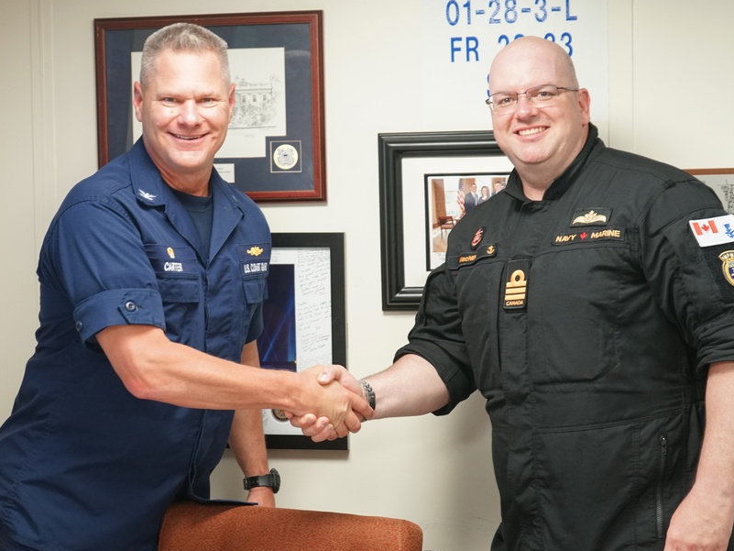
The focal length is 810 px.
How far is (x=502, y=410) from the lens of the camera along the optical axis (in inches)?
72.5

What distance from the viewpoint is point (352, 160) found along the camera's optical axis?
2309mm

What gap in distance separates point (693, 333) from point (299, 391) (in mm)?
853

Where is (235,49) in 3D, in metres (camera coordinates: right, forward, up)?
(-0.38, 2.30, 0.65)

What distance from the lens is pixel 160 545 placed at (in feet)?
5.82

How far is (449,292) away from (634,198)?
0.52m

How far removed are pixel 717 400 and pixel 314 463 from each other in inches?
45.9

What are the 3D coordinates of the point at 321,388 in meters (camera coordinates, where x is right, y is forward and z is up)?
(-0.11, 1.92, -0.27)

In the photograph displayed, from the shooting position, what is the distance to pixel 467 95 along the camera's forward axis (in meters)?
2.27

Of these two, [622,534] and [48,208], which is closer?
[622,534]

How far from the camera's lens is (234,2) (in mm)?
2324

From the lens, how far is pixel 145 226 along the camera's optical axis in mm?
1731

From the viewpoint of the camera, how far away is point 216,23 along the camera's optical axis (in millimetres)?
2304

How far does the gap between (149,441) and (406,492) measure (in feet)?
2.77

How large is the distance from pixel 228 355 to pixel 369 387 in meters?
0.37

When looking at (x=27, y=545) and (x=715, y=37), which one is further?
(x=715, y=37)

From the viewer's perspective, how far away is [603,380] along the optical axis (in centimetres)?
171

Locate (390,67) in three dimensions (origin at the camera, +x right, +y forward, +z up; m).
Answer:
(0.07, 2.29, 0.59)

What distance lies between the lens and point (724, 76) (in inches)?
87.0

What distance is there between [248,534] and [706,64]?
67.3 inches

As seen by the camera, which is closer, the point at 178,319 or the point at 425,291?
the point at 178,319
